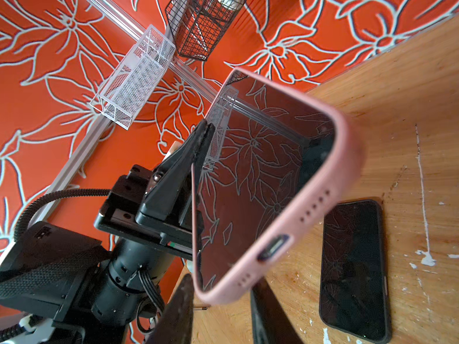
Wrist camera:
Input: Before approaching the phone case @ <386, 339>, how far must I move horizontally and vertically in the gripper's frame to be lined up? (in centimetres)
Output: Move 16 cm to the right and 14 cm down.
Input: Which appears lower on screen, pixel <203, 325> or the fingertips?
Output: In the frame, pixel <203, 325> appears lower than the fingertips.
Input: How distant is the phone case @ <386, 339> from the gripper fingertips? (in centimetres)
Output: About 22 cm from the phone case @ <386, 339>.
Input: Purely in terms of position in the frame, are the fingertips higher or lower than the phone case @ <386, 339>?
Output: The fingertips are higher in the frame.
